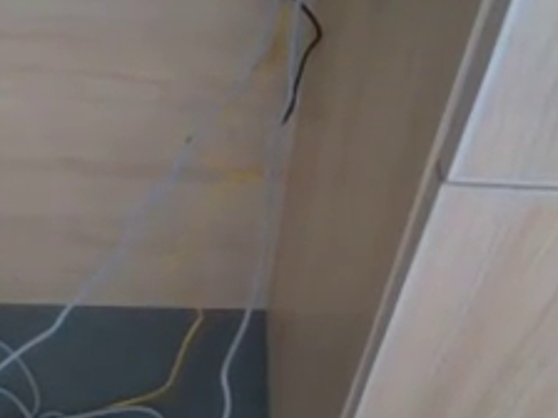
distance from the surface at column 250, row 342 to the surface at column 115, row 70 is roughly 50 cm
Of the pair the surface at column 43, row 113 and the surface at column 419, row 362, the one farther out is the surface at column 43, row 113.
The surface at column 389, row 157 has a depth from the camera of 54 cm.
The distance separating the surface at column 389, row 157 and the surface at column 419, row 362 is roughly 14 cm.
The camera is separated from the surface at column 504, row 342 by 56 cm.
